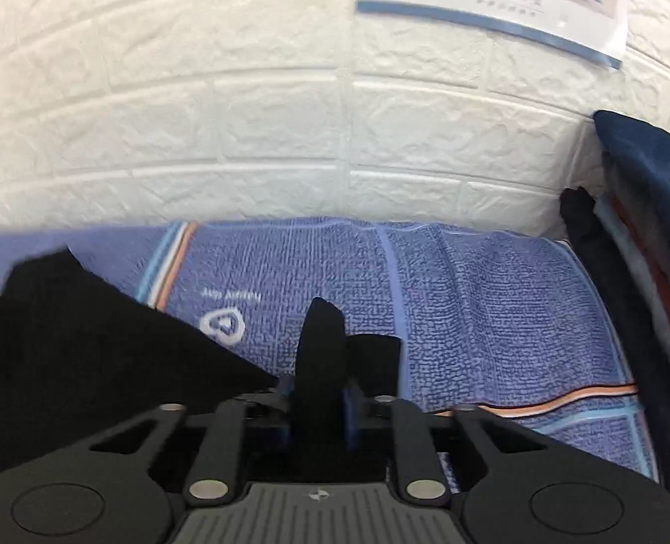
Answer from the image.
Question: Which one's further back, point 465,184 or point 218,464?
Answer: Looks like point 465,184.

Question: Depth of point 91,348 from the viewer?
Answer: It's 16.9 cm away.

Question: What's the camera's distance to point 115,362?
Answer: That's 16.6 cm.

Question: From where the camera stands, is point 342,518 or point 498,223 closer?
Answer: Point 342,518, I think.

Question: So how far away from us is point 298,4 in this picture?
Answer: I'd estimate 19.7 cm.

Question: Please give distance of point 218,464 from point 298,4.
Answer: Straight line: 25.5 cm.

